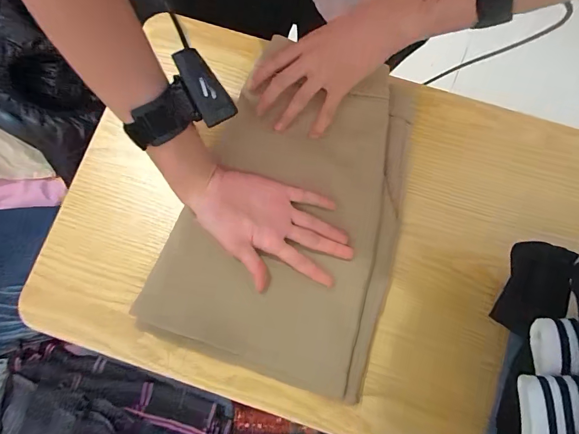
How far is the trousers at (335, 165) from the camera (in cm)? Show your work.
Edges: (384, 67), (263, 374)
Actual size ≈ 35.1 cm
Size in the image = sqrt((384 - 263)^2 + (374 - 67)^2) = 330 px
Focal length ≈ 350 px
Distance from the camera = focal length * actual size / size in the image = 350 * 35.1 / 330 = 37.2 cm
